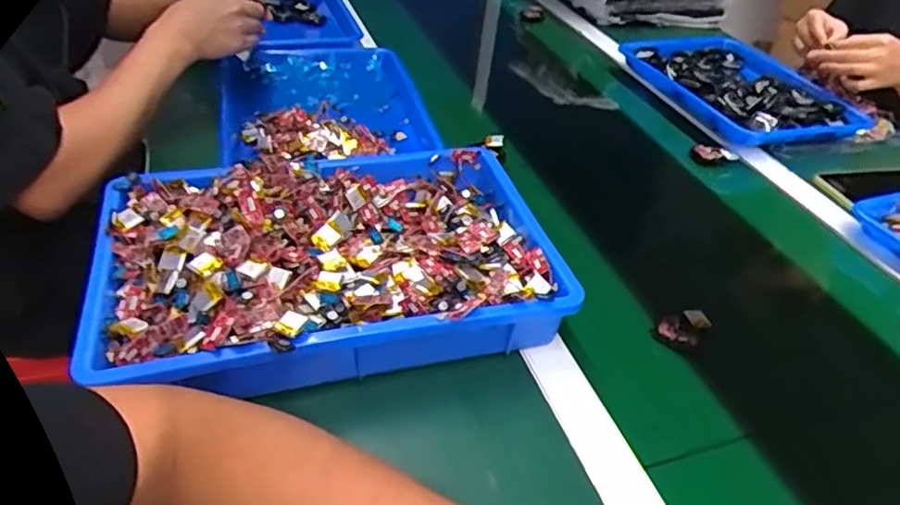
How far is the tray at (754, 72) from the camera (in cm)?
94.8
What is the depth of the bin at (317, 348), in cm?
55.9
